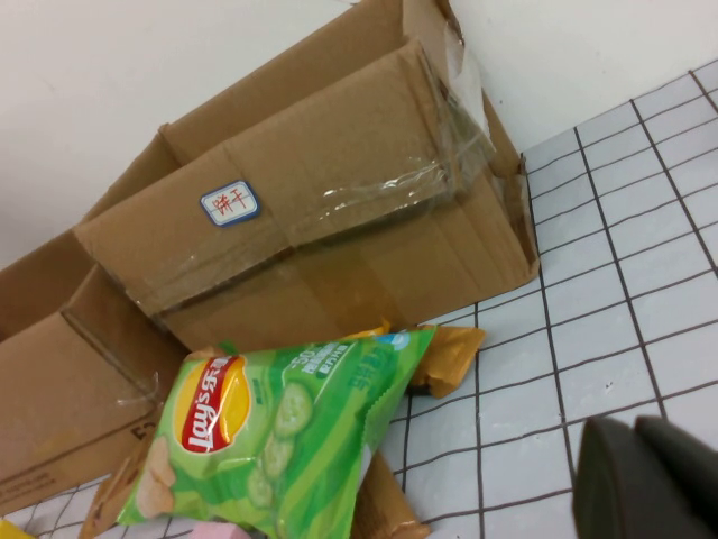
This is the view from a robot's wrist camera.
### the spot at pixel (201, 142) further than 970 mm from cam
no

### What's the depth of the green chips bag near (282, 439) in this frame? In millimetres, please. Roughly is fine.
358 mm

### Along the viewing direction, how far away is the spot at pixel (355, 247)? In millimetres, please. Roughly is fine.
455 mm

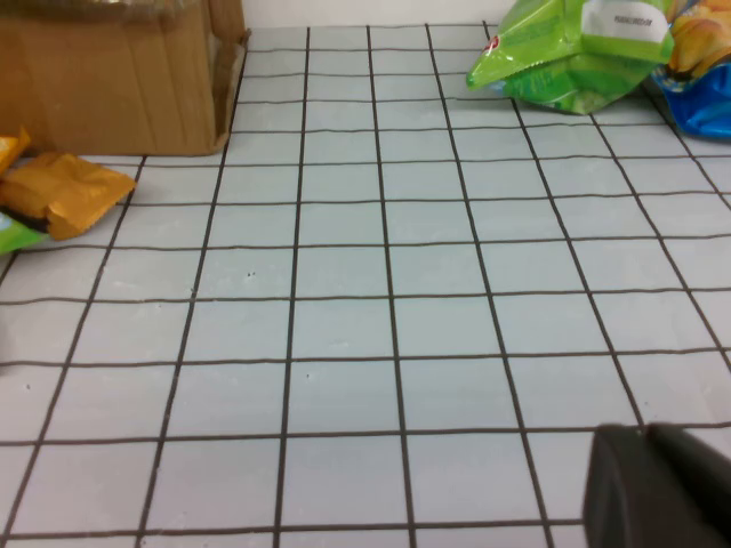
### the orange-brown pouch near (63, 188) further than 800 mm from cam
no

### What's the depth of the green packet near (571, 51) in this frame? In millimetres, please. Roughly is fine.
441 mm

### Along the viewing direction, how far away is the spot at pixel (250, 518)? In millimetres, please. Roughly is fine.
266 mm

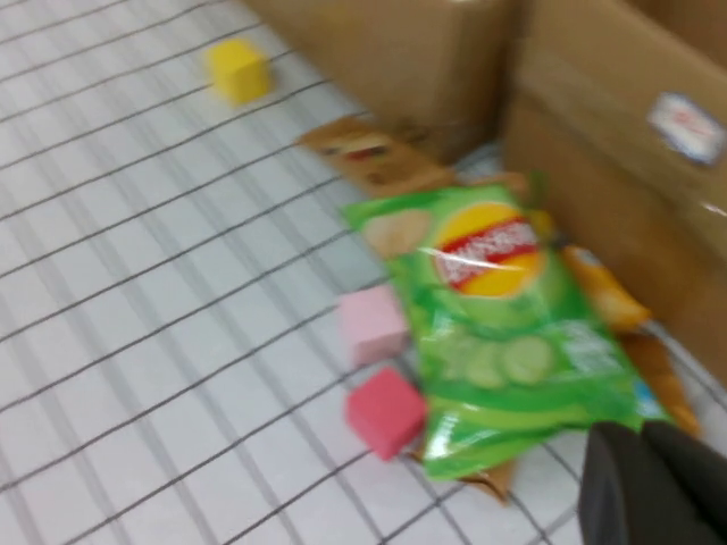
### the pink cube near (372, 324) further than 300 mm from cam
yes

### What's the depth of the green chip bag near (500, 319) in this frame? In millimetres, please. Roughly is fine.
383 mm

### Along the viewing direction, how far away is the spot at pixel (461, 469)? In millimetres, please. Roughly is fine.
369 mm

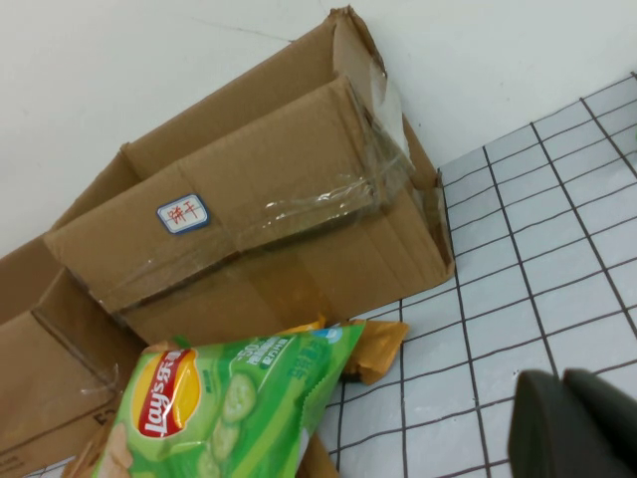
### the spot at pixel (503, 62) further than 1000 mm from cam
no

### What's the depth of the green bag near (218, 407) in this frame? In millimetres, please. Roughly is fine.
369 mm

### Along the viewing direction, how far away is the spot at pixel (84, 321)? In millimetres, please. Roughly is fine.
496 mm

